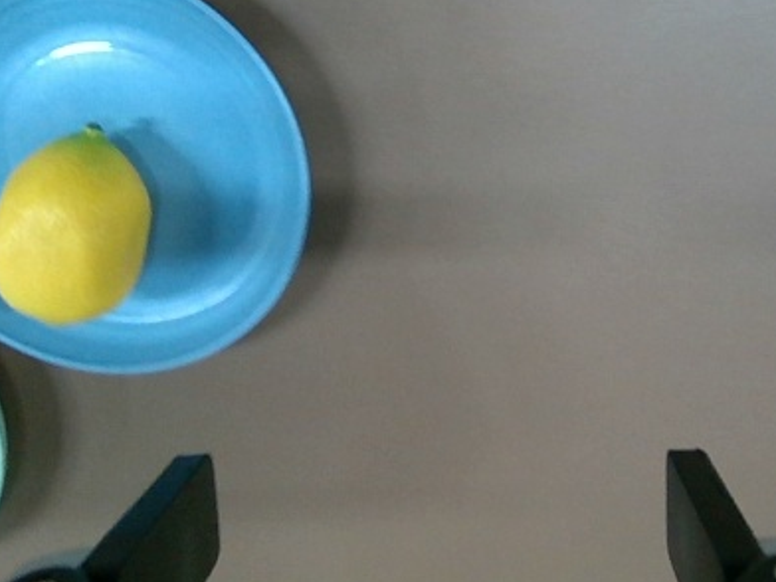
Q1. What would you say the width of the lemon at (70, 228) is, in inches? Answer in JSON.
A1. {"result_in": 3.1}

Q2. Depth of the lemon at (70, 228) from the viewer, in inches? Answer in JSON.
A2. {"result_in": 12.8}

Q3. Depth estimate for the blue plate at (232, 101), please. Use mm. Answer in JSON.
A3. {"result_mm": 358}

